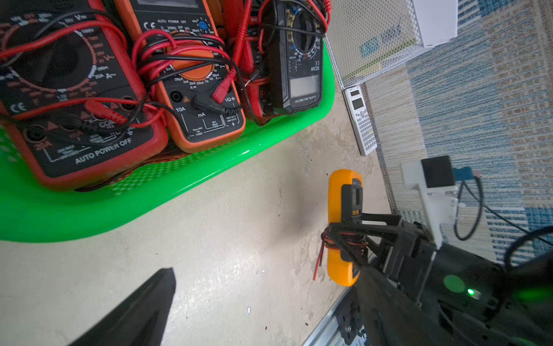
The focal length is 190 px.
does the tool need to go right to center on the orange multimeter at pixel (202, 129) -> No.
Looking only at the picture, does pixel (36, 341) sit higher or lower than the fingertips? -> Lower.
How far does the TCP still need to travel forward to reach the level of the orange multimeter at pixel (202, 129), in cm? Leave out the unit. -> 11.3
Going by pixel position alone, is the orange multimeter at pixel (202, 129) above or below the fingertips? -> Above.
